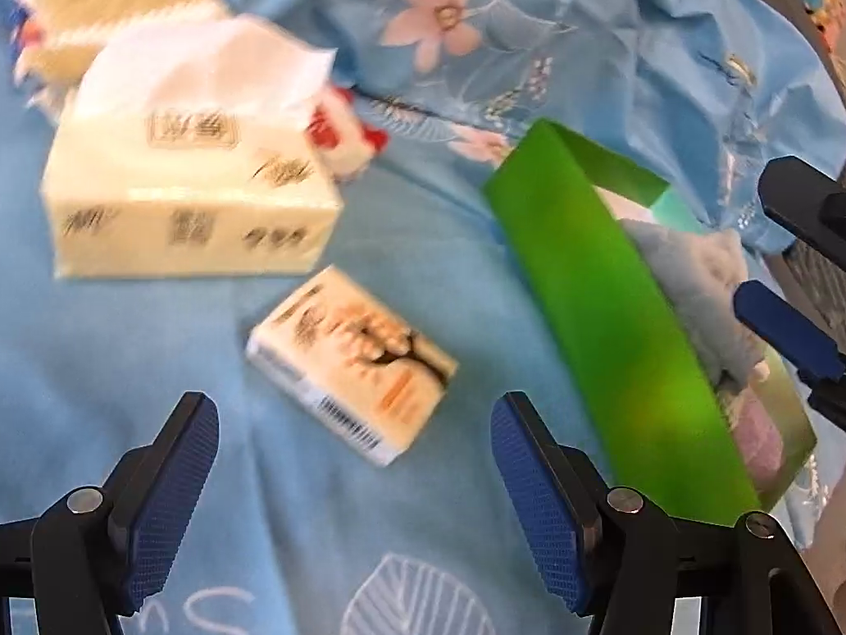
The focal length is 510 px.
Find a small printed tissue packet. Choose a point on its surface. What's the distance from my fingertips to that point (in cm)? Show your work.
Where the fingertips would meet: at (355, 400), depth ~ 13.1 cm
Small printed tissue packet: at (353, 363), depth ~ 18.9 cm
Forward = object depth - fingertip depth = 18.9 - 13.1 = 5.8 cm
Right of the fingertips ~ -0.1 cm
Down from the fingertips ~ 0.1 cm
Total distance = sqrt(forward**2 + right**2 + down**2) = sqrt(5.8**2 + (-0.1)**2 + 0.1**2) = 5.8 cm
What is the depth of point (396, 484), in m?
0.189
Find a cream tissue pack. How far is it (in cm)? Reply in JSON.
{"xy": [189, 192], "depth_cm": 18.2}
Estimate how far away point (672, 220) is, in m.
0.392
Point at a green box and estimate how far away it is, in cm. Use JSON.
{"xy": [616, 321], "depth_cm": 24.0}
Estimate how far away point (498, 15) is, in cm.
34.5
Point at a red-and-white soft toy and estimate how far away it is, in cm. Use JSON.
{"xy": [345, 133], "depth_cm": 28.6}
